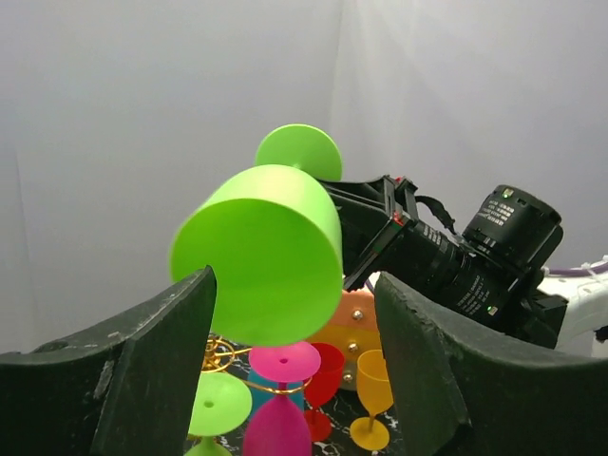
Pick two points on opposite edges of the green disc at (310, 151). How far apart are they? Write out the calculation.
Real size ≈ 6.4 cm
Endpoints: (262, 140), (340, 158)
Apparent size = √((340 - 262)² + (158 - 140)²) = 80 px
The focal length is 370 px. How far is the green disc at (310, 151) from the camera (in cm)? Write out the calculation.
Distance from the camera = focal length · real size / apparent size = 370 · 6.4 / 80 = 29.6 cm
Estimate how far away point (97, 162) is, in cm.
71.9
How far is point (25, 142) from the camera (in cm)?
63.1
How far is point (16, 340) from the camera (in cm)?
69.4
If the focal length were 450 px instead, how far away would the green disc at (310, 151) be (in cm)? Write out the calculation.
Distance from the camera = focal length · real size / apparent size = 450 · 6.4 / 80 = 36.0 cm
